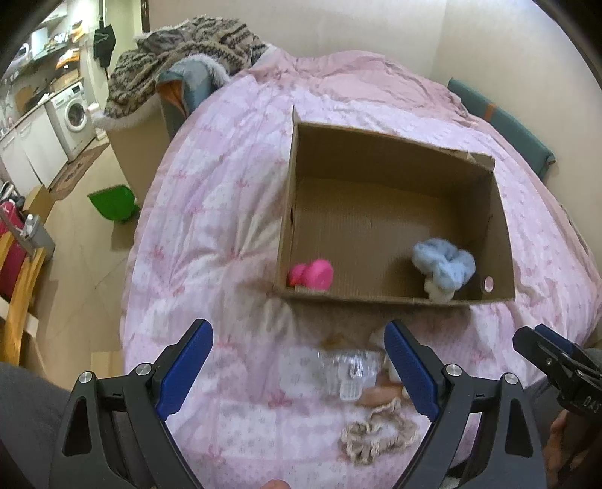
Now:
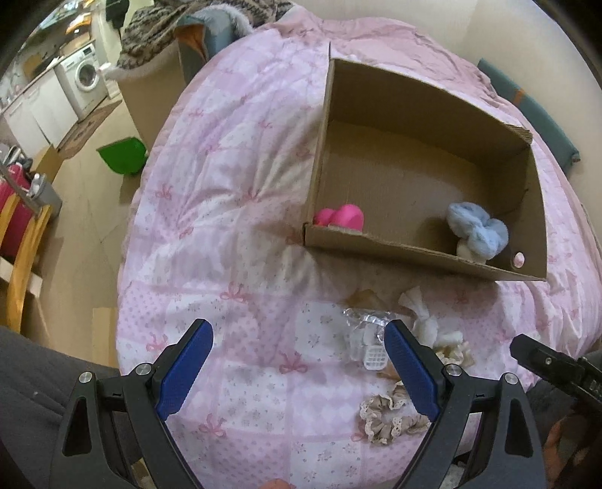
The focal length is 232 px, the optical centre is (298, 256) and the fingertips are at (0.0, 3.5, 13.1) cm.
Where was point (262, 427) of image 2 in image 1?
[257, 453]
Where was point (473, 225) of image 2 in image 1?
[436, 263]
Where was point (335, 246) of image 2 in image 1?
[309, 298]
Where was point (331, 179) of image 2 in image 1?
[303, 235]
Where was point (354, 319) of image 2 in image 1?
[328, 360]
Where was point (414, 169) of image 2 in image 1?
[380, 213]
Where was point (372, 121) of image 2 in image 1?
[339, 174]
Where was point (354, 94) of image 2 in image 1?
[319, 153]
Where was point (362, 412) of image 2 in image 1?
[343, 437]
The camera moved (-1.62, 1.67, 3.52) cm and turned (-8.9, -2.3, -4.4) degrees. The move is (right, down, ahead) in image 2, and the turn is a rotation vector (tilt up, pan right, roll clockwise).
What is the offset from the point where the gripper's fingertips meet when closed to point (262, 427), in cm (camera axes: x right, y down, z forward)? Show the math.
Match in image 1: (257, 453)
Lens distortion: too large to triangulate
Estimated depth ~ 15.2 cm
Right of the camera ~ -3.0 cm
Down from the camera ~ 14.2 cm
Offset = (right, down, depth) - fingertips = (-3.0, 14.2, 15.2) - (0.0, 3.5, 13.1) = (-3.0, 10.7, 2.1) cm
If I closed now, would that point be between the fingertips? no
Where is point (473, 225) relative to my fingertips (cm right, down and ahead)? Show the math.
Match in image 1: (436, 263)
Lens distortion: too large to triangulate
Estimated depth ~ 19.6 cm
Right of the camera ~ 18.9 cm
Down from the camera ~ -3.3 cm
Offset = (right, down, depth) - fingertips = (18.9, -3.3, 19.6) - (0.0, 3.5, 13.1) = (18.9, -6.8, 6.5) cm
If I closed now, would that point be between the fingertips? no
